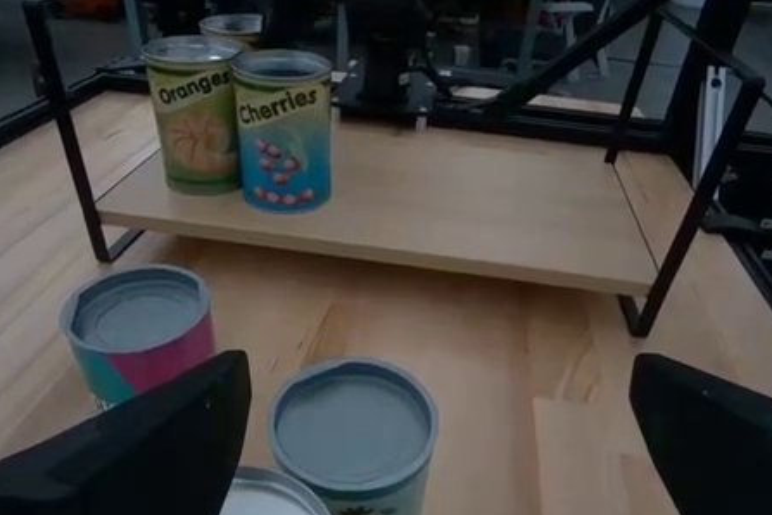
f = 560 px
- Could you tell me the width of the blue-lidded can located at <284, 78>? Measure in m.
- Approximately 0.062 meters.
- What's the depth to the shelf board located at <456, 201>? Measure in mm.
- Somewhere near 442 millimeters.
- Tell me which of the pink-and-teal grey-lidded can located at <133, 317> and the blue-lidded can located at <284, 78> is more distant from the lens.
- Probably the blue-lidded can.
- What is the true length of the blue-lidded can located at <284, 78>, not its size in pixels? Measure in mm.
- 111 millimeters.
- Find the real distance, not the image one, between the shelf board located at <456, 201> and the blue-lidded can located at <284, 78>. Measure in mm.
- 160 millimeters
